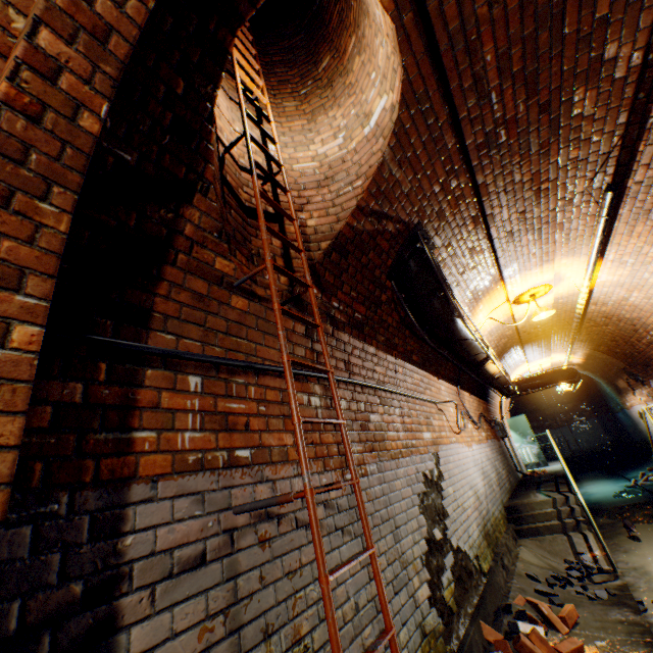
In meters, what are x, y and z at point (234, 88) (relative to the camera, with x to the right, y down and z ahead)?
(-0.97, -2.50, 3.43)

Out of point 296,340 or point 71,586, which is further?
point 296,340

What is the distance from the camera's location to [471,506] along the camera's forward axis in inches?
200

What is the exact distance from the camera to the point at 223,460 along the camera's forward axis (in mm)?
1659

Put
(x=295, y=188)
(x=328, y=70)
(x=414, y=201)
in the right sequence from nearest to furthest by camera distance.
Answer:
(x=295, y=188) → (x=414, y=201) → (x=328, y=70)

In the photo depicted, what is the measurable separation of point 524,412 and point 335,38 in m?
21.8

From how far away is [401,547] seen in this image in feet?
9.21

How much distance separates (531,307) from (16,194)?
27.7 feet

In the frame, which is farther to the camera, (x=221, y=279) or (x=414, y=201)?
(x=414, y=201)

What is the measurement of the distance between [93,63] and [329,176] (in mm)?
2231

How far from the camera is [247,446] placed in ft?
5.97

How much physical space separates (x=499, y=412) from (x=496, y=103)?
13.0 m

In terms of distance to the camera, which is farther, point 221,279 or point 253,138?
point 253,138

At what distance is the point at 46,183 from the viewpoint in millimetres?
1116

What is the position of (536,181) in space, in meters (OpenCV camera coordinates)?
(2.40, -1.67, 3.74)

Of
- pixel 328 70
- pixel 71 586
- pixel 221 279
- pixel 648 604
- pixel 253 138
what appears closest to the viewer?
pixel 71 586

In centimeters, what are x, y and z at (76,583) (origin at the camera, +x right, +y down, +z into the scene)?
(-79, 81, 104)

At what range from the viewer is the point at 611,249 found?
5.28 metres

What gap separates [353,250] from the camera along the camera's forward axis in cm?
316

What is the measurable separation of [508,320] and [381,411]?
6108 mm

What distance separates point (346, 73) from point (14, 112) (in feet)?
11.0

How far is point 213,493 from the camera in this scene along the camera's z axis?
1548 millimetres

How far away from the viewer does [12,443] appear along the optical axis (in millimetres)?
873
